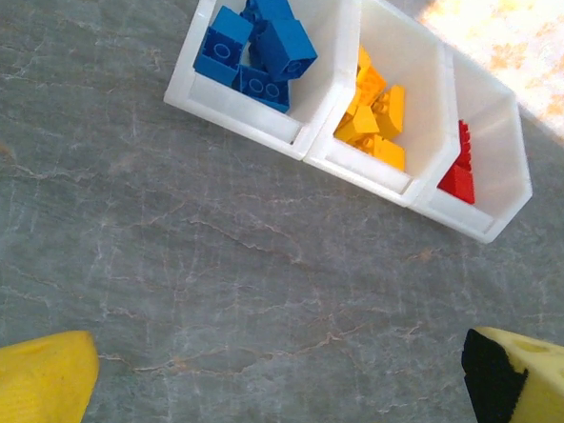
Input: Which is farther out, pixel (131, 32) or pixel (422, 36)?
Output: pixel (422, 36)
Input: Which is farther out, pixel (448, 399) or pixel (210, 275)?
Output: pixel (448, 399)
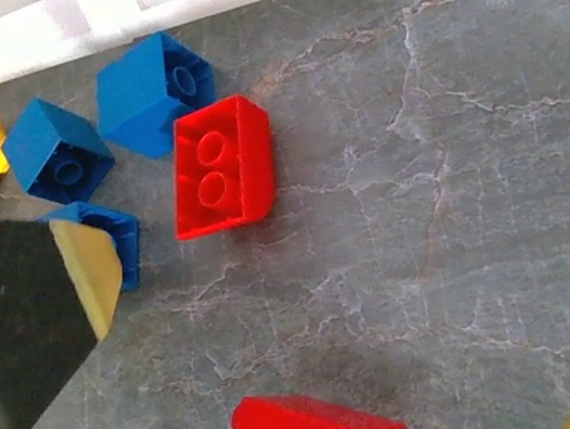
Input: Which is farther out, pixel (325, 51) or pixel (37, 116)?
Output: pixel (37, 116)
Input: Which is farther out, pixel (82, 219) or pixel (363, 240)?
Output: pixel (82, 219)
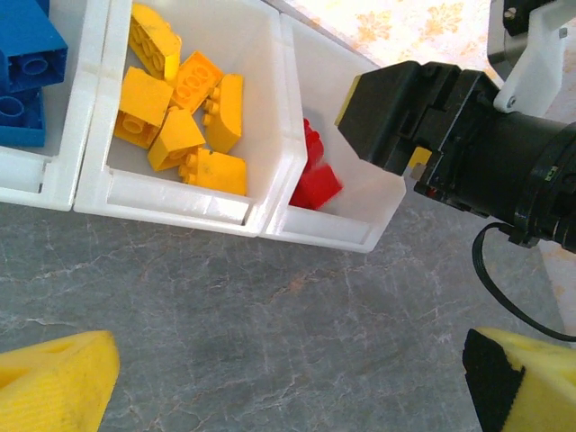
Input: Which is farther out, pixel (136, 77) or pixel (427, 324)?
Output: pixel (427, 324)
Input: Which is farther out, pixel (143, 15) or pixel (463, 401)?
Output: pixel (463, 401)
